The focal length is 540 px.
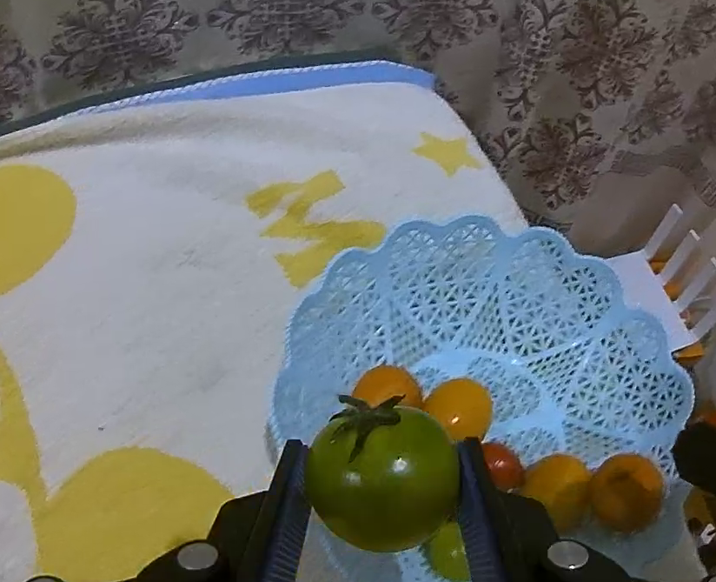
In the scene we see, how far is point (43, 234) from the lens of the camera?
33.5 cm

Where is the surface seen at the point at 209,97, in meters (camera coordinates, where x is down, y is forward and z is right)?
(-0.168, 0.431, -0.129)

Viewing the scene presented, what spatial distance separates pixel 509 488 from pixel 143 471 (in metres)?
0.188

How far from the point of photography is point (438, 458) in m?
0.107

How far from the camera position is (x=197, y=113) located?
388 mm

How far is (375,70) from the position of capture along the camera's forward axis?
0.474 m

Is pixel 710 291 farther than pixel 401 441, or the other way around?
pixel 710 291

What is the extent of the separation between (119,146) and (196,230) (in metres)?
0.124

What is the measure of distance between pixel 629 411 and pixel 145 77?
49.2 centimetres

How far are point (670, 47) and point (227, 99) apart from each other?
0.620m

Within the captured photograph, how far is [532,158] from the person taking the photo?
2.058 feet

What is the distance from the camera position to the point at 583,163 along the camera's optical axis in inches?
23.41

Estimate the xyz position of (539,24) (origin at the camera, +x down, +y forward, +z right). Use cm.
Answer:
(-23.8, 41.3, 15.7)

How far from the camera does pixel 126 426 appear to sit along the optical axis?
0.877 feet

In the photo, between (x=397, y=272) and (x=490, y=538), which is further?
(x=397, y=272)

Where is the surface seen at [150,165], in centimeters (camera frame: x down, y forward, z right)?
(-9.5, 37.4, -15.6)

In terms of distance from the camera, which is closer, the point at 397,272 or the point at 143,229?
the point at 397,272

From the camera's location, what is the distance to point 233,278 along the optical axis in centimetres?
32.0

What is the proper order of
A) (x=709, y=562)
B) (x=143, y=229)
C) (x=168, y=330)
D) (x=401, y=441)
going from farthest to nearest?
(x=709, y=562)
(x=143, y=229)
(x=168, y=330)
(x=401, y=441)

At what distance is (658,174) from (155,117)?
848mm

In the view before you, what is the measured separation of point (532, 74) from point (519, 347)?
289 millimetres

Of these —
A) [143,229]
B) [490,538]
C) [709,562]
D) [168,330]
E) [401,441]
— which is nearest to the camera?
[490,538]

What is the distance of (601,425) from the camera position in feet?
0.894
